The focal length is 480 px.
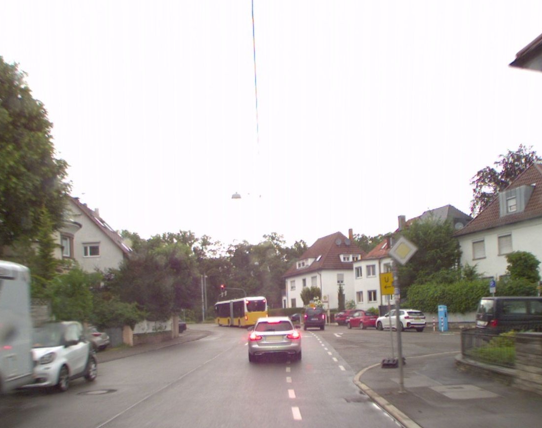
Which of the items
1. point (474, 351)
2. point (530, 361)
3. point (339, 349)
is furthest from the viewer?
point (339, 349)

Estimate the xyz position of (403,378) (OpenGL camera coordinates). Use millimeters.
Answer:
(3002, -3672, -10452)

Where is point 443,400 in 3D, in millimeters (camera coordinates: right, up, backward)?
(2921, -3103, -7721)

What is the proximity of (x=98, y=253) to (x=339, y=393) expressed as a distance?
39229 mm

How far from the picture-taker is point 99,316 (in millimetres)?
28346

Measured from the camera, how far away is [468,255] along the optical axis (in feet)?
133

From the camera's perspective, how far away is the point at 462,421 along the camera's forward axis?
6.20 metres

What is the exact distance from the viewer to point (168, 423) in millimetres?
6614

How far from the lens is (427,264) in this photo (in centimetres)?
4138

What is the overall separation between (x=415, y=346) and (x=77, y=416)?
15.3m

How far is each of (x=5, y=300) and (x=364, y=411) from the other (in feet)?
20.9

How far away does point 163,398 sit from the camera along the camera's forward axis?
8689mm

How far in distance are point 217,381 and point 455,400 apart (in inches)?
222

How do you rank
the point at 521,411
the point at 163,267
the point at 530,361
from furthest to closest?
1. the point at 163,267
2. the point at 530,361
3. the point at 521,411

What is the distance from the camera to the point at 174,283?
1419 inches

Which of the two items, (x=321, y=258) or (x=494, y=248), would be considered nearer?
(x=494, y=248)

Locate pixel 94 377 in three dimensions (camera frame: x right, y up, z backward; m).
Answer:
(-4.72, -4.28, -12.10)

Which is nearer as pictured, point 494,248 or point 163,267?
point 163,267

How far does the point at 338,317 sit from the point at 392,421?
44.4 meters

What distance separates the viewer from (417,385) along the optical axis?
938cm

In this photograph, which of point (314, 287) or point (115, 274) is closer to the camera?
point (115, 274)

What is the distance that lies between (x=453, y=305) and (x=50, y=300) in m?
27.5

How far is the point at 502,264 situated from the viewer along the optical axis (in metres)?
37.3
